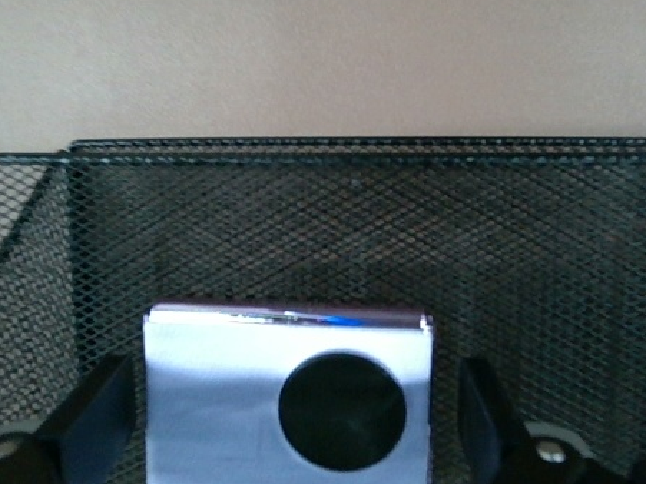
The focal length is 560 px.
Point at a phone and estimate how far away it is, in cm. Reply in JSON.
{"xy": [222, 398], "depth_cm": 14.1}
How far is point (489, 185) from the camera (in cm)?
21.4
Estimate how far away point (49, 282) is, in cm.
20.8
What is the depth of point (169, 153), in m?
0.213
